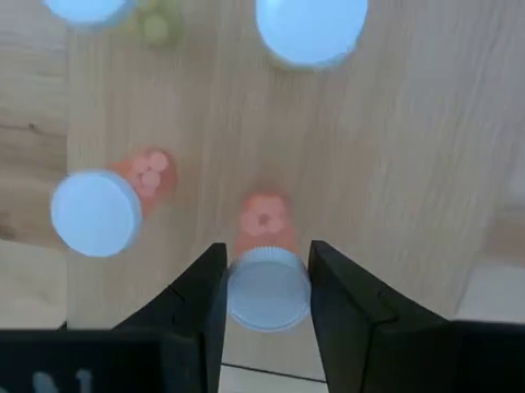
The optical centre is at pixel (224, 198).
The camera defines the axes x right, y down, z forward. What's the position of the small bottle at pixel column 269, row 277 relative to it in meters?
(0.011, 0.021, 0.094)
